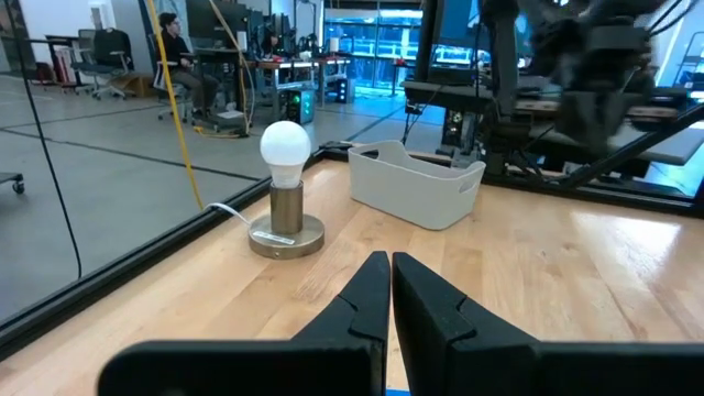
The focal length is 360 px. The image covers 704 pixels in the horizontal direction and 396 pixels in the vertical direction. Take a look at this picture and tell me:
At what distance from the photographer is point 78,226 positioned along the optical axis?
202.1 cm

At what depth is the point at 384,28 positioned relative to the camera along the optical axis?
4561 millimetres

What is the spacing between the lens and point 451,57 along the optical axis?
3.721 ft

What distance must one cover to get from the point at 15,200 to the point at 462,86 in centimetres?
279.0

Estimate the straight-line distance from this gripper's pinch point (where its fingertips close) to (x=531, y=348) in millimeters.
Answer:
73

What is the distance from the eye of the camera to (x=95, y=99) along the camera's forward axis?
542.6cm

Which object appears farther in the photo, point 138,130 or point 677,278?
point 138,130

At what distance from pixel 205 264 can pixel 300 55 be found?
4.50m

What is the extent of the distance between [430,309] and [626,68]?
482 millimetres

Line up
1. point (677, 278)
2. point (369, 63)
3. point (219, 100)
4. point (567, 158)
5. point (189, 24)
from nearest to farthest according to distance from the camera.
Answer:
point (677, 278) < point (567, 158) < point (189, 24) < point (219, 100) < point (369, 63)

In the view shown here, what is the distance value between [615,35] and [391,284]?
0.47 meters

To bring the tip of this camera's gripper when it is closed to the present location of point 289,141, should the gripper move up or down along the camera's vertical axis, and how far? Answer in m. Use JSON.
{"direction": "up", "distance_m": 0.087}

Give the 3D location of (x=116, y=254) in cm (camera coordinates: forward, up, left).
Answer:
(179.0, -26.9, 121.2)

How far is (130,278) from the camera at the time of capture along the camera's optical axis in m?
0.38

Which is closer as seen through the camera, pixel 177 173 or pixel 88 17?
pixel 177 173

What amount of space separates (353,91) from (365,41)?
0.66 meters

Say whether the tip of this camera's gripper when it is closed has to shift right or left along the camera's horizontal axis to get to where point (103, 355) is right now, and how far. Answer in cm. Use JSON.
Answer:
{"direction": "left", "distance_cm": 21.4}

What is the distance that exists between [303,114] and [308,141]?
414.9 cm

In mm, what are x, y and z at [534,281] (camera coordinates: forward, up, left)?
(422, -95, -213)

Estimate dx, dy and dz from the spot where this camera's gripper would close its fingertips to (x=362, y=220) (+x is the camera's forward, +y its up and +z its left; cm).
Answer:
(43.5, -1.0, -0.1)

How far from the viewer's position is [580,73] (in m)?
0.43

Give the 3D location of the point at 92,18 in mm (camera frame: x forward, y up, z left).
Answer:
(4753, 2478, 3537)

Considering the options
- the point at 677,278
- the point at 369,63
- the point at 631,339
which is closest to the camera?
the point at 631,339

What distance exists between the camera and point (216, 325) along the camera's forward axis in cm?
32.5

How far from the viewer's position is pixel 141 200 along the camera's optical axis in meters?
2.38

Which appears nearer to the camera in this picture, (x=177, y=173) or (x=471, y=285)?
(x=471, y=285)

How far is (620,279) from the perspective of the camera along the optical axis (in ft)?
1.43
